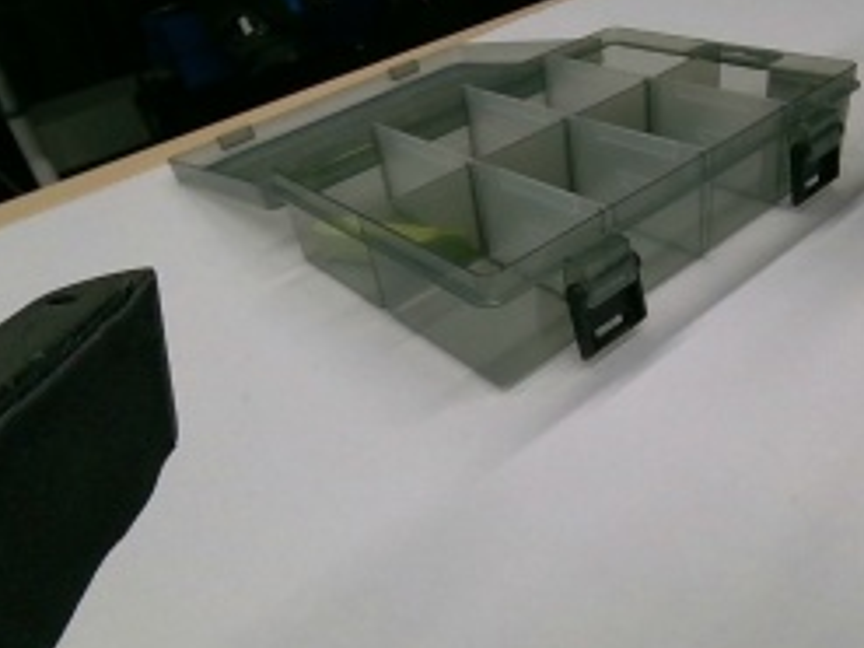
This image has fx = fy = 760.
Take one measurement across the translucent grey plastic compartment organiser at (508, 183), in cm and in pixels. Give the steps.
Real size ≈ 21.3 cm
Edges: (333, 275), (853, 67)
Apparent size = √((853 − 333)² + (275 − 67)²) = 560 px
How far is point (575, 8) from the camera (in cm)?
60.8
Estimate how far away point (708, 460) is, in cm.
19.7
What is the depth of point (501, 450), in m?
0.21
